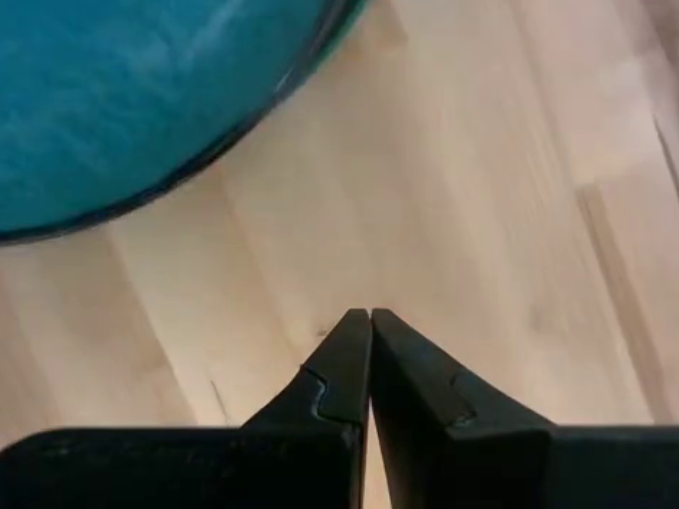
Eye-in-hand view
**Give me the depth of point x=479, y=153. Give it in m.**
0.187

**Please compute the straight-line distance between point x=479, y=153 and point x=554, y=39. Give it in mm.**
55

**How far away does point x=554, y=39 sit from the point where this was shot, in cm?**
18.6

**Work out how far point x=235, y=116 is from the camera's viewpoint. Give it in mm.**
168

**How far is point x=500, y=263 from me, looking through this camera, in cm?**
19.2

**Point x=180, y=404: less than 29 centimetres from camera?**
yes

